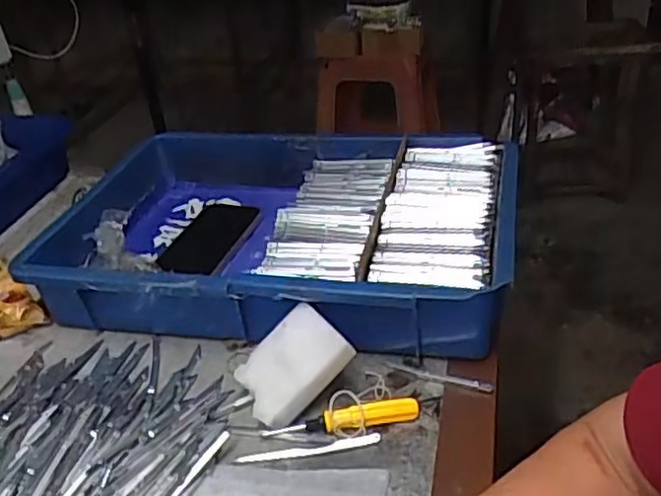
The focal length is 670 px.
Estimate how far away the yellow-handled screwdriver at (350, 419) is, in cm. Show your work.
Edges: (261, 433), (420, 406)
Real size parallel to the image plane ≈ 12.0 cm
Apparent size = √((420 − 261)² + (433 − 406)²) = 161 px
Distance = focal length × real size / apparent size = 670 × 12.0 / 161 = 49.9 cm
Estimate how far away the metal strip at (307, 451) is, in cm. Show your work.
Edges: (234, 462), (381, 437)
Real size parallel to the image plane ≈ 10.8 cm
Apparent size = √((381 − 234)² + (462 − 437)²) = 149 px
Distance = focal length × real size / apparent size = 670 × 10.8 / 149 = 48.6 cm
